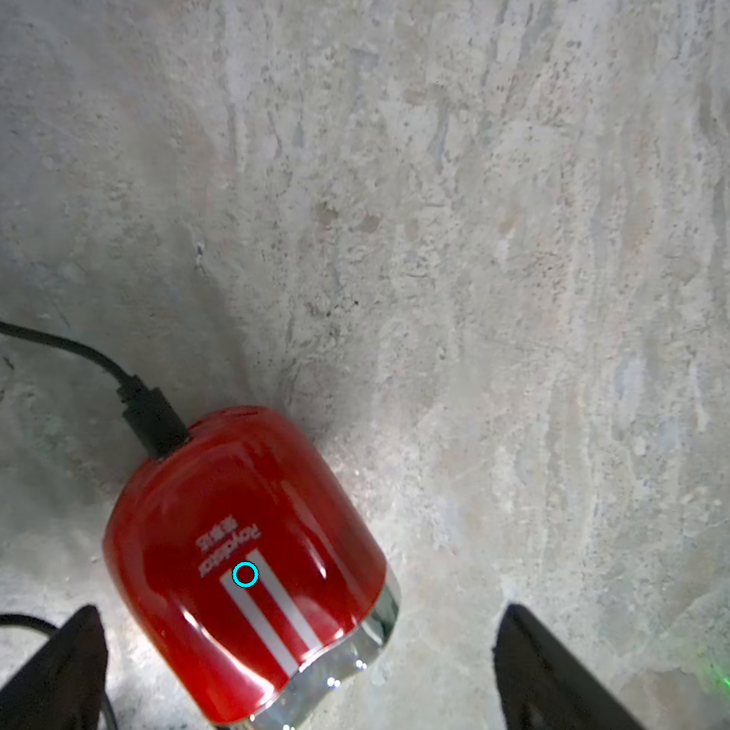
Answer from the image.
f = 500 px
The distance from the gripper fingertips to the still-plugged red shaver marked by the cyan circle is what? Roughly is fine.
Measured at the fingertips, my distance to the still-plugged red shaver marked by the cyan circle is 2 cm.
